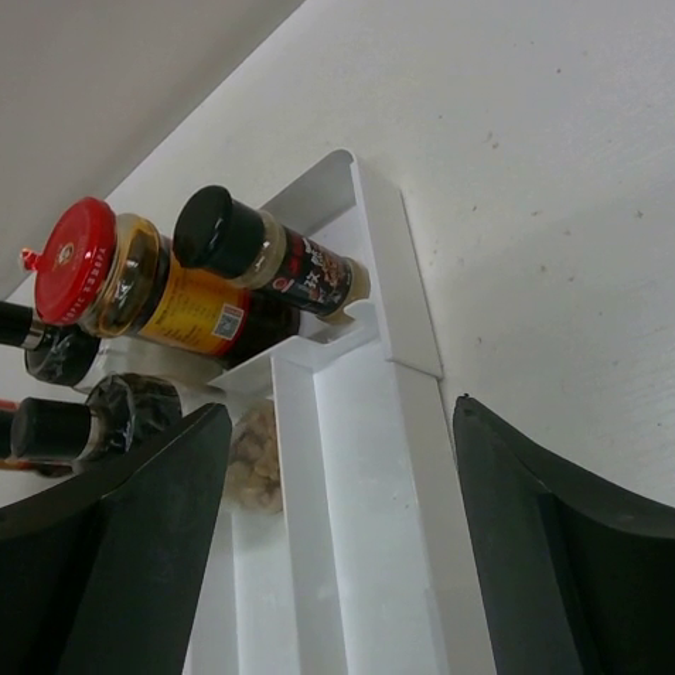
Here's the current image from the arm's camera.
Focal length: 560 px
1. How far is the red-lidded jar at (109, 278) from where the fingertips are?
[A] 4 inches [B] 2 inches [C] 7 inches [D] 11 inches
C
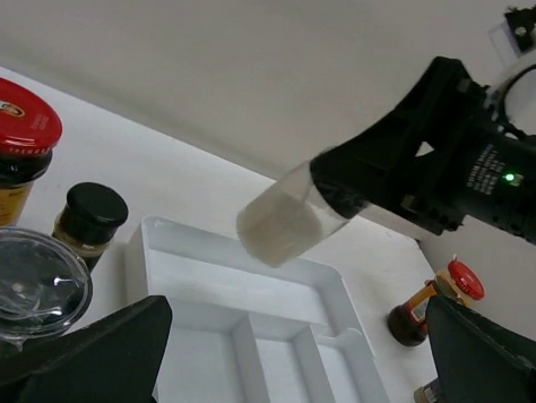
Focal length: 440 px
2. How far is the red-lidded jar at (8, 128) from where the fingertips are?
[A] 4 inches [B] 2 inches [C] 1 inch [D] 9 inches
D
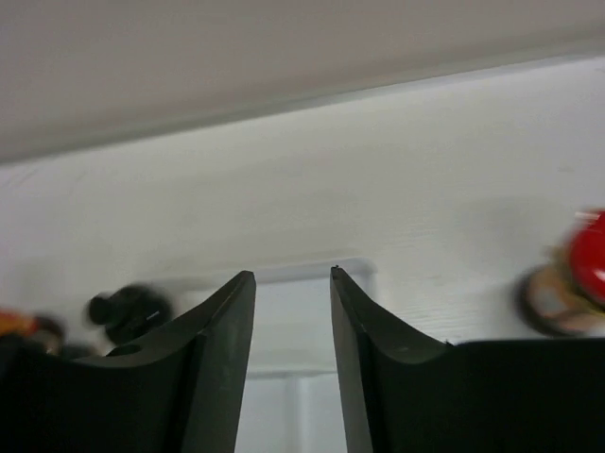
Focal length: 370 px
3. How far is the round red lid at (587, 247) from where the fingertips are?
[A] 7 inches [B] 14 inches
A
